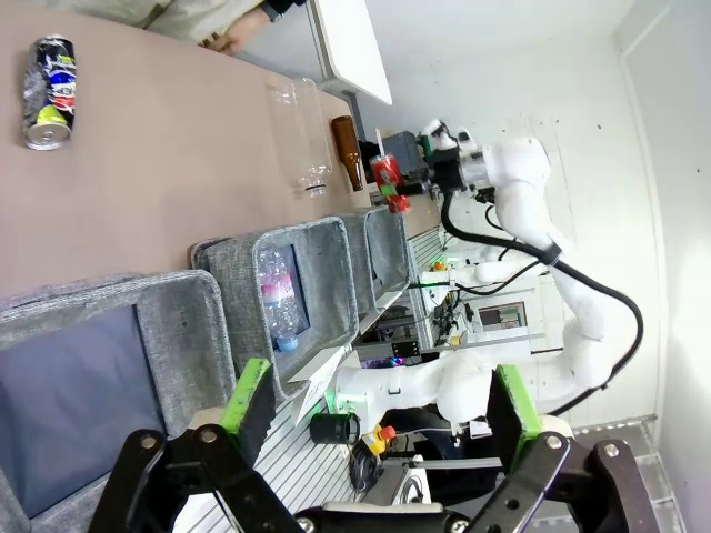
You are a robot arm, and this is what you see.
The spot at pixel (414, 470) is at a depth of 120 cm.
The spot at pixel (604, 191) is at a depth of 256 cm.
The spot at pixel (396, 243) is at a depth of 112 cm.
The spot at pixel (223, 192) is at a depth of 57 cm.
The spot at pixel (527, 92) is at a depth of 260 cm.
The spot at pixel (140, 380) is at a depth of 38 cm.
